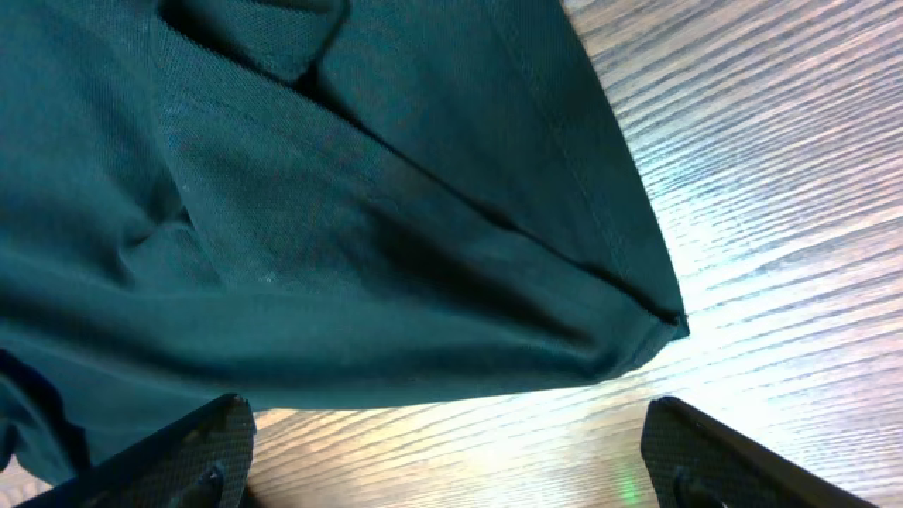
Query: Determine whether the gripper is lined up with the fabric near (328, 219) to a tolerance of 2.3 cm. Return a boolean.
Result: False
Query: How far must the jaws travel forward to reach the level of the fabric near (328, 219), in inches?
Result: 3.9
